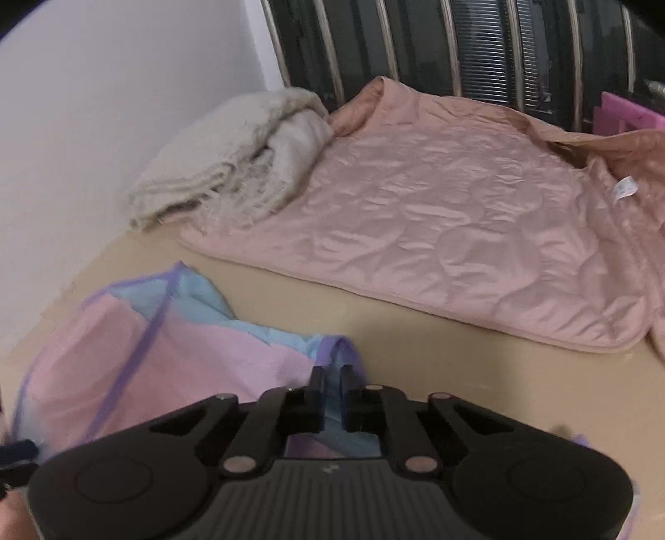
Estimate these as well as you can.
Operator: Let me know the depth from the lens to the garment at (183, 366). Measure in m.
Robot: 0.205m
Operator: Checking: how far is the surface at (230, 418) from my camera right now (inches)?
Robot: 3.0in
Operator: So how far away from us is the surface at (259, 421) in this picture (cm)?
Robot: 7.4cm
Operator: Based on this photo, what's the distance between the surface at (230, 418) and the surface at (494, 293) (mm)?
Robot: 183mm
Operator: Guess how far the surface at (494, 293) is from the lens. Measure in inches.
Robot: 7.5in
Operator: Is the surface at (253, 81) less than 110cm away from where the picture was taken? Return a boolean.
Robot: true
